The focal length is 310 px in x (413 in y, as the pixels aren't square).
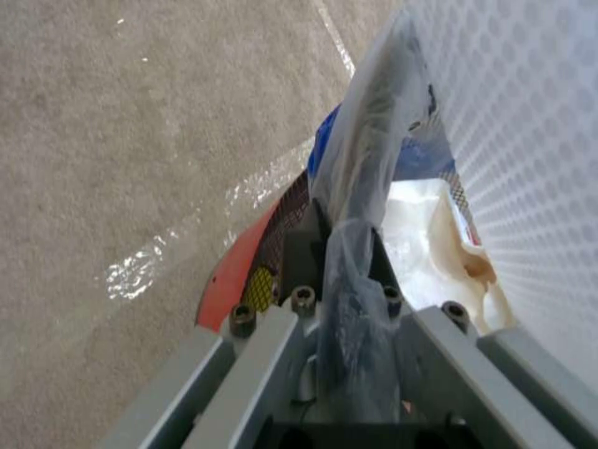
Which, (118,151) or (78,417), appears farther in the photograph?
(118,151)

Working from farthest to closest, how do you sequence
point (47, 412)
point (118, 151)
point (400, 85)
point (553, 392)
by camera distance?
point (118, 151)
point (47, 412)
point (400, 85)
point (553, 392)

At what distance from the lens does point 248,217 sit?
52.3 centimetres

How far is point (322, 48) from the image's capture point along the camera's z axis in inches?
31.33

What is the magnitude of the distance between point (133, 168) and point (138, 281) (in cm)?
12.5

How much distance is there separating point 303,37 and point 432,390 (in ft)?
2.566

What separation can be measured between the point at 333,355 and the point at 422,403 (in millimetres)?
26

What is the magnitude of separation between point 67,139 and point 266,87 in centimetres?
36.0

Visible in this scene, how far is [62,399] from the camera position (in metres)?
0.325

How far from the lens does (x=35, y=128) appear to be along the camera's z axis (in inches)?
14.94

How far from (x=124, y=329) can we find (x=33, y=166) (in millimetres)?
183

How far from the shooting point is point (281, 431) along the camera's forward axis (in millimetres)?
62

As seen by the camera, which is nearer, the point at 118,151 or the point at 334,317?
the point at 334,317

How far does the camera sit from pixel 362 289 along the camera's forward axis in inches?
3.84

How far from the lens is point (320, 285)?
0.106 metres

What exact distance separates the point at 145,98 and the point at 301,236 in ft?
1.487

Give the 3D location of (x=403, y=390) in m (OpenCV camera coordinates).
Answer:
(0.032, 0.038, 0.092)

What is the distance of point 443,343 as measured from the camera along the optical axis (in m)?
0.074

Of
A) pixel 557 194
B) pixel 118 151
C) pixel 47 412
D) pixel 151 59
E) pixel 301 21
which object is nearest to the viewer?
pixel 557 194

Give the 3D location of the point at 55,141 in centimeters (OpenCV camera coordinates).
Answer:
(-31.1, -7.7, 38.8)

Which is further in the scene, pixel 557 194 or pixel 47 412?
pixel 47 412

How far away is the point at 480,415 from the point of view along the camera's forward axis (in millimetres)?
62

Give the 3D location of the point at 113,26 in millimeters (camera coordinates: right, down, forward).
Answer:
(-290, -230, 477)
